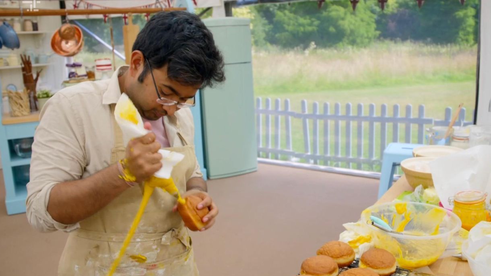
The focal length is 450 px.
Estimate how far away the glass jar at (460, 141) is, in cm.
264.3
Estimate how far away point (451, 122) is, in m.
2.910
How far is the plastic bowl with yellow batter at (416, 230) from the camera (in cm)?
158.8
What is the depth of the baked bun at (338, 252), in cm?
146.2
